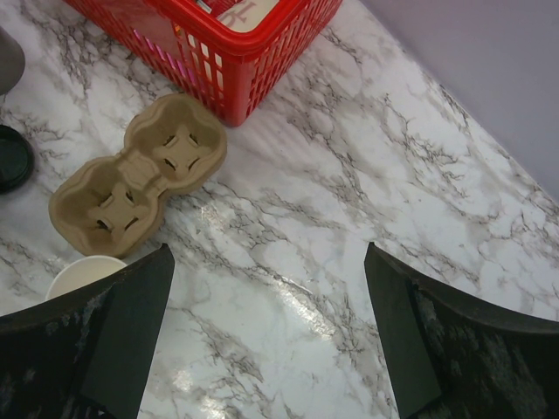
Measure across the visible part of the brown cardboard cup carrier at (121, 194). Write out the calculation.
Actual size ~ 21.4 cm
Endpoints: (71, 244), (207, 111)
Apparent size = sqrt((207 - 71)**2 + (244 - 111)**2) = 190 px
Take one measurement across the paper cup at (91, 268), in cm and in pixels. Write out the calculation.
Actual size ~ 6.3 cm
Endpoints: (51, 285), (116, 259)
Apparent size = sqrt((116 - 51)**2 + (285 - 259)**2) = 70 px
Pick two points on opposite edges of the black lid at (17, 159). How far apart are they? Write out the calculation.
Actual size ~ 7.3 cm
Endpoints: (17, 132), (17, 187)
Apparent size = 187 - 132 = 55 px
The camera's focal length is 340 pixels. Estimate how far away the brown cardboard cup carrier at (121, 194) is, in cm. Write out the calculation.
Distance = focal length * actual size / apparent size = 340 * 21.4 / 190 = 38.3 cm
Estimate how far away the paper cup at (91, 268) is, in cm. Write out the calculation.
Distance = focal length * actual size / apparent size = 340 * 6.3 / 70 = 30.6 cm
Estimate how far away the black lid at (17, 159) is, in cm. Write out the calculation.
Distance = focal length * actual size / apparent size = 340 * 7.3 / 55 = 45.1 cm
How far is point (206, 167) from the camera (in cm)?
40.0
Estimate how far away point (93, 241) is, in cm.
38.3
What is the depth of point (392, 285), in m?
0.114
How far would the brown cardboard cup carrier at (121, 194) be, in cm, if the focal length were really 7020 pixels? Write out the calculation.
Distance = focal length * actual size / apparent size = 7020 * 21.4 / 190 = 790.7 cm
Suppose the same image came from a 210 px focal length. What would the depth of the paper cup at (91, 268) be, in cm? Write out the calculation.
Distance = focal length * actual size / apparent size = 210 * 6.3 / 70 = 18.9 cm
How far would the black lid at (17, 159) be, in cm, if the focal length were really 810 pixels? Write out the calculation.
Distance = focal length * actual size / apparent size = 810 * 7.3 / 55 = 107.5 cm
